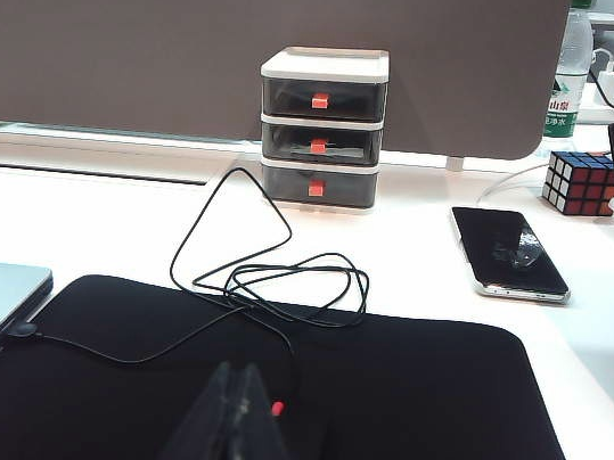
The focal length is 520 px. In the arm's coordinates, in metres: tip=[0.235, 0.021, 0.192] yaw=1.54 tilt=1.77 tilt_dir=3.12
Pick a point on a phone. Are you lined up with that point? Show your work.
Phone: pixel (509, 253)
Where the gripper would land if it went straight down: below the picture
Error right in the picture ≈ 0.212 m
Error up in the picture ≈ 0.360 m
Picture right, in the arm's axes = (cos(yaw), sin(yaw)) = (cos(1.54), sin(1.54)) = (0.031, 1.000)
Picture up, in the arm's axes = (-sin(yaw), cos(yaw)) = (-1.000, 0.031)
Move = error right × picture right + error up × picture up = 0.212 × (0.031, 1.000) + 0.360 × (-1.000, 0.031) = (-0.353, 0.223) m
Goal = tip + move = (0.235, 0.021) + (-0.353, 0.223) = (-0.118, 0.244) m
Length of the move = √((-0.353)² + 0.223²) = 0.418 m
Lined up (within 0.02 m)? 0.418 ≥ 0.02, so no
